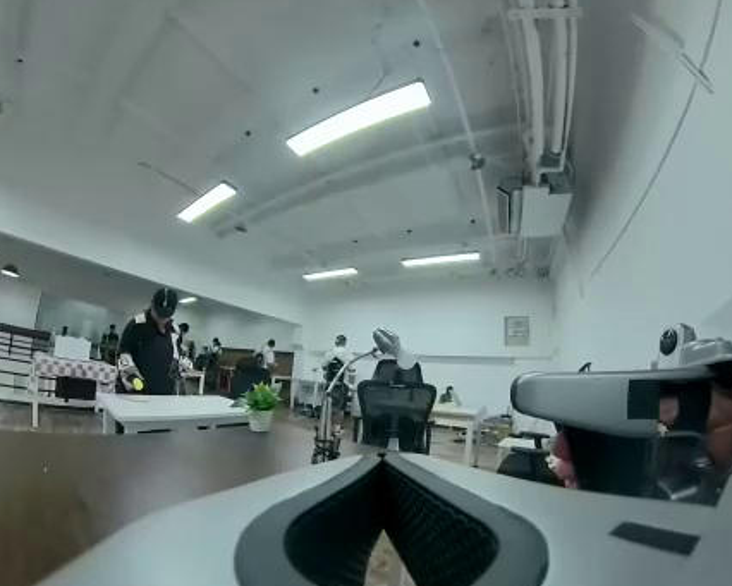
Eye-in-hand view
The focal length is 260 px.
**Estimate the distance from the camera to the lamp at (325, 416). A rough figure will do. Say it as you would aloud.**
Fifty-six centimetres

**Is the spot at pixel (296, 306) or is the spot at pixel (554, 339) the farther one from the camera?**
The spot at pixel (296, 306)

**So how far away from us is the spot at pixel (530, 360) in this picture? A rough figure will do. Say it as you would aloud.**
Four hundred six centimetres

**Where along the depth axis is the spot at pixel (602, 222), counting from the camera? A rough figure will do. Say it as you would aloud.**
One hundred ninety-two centimetres

